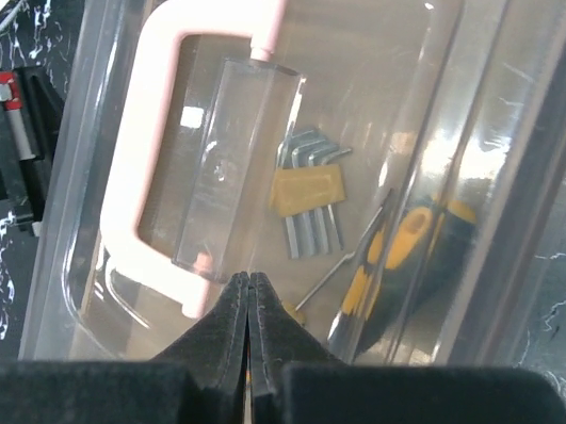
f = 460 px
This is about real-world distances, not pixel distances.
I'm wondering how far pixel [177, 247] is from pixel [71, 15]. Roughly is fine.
It comes to 17 inches.
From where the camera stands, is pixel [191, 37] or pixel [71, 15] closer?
Closer: pixel [191, 37]
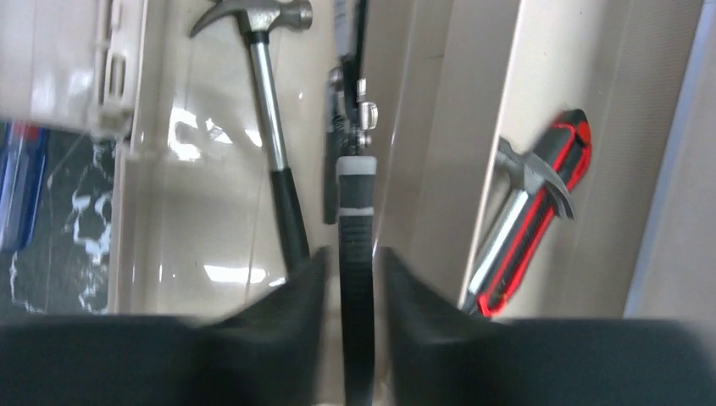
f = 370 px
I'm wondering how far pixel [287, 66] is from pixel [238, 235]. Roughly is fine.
It comes to 5 inches.
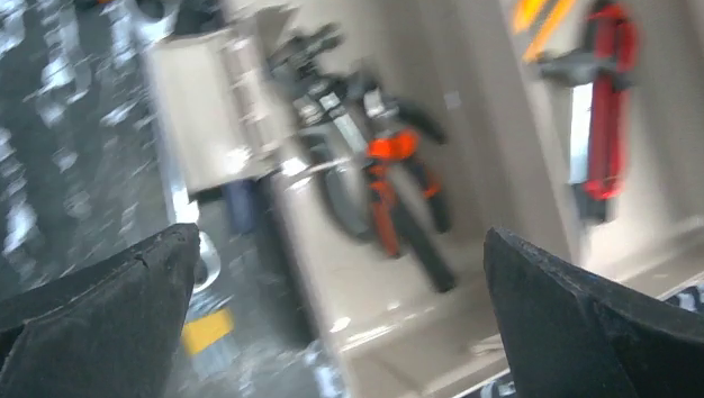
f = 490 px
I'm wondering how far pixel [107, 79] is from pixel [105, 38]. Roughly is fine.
It comes to 1 inch.
